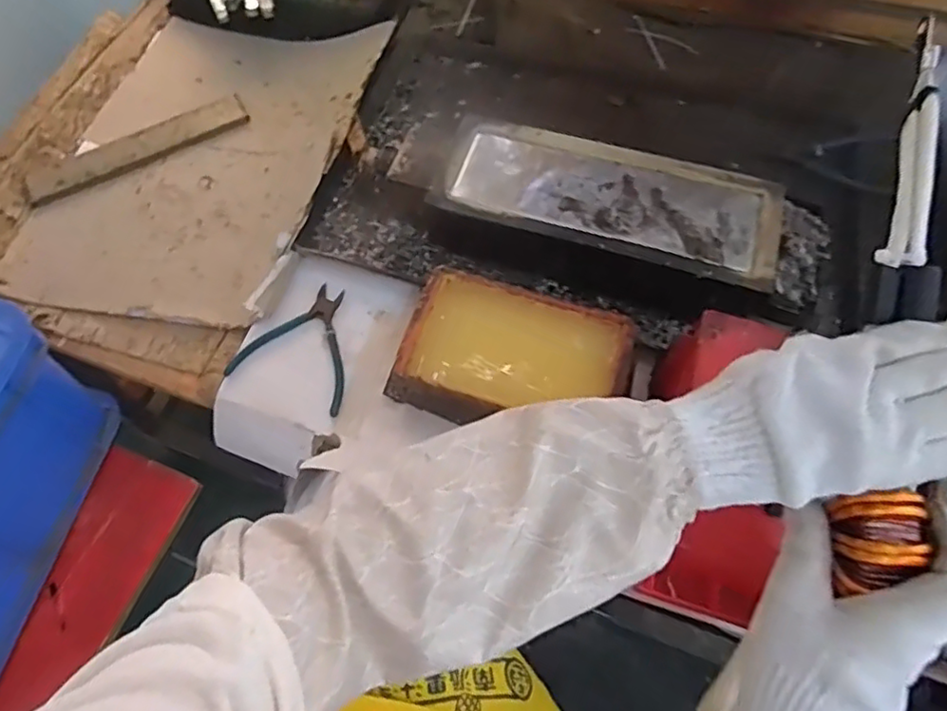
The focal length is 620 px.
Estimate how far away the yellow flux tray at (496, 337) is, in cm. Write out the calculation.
Edge pixels: (404, 332), (624, 392)
Physical size ≈ 21.5 cm
Size in the image = √((624 - 404)² + (392 - 332)²) = 228 px
Distance from the camera = focal length · physical size / size in the image = 620 · 21.5 / 228 = 58.5 cm
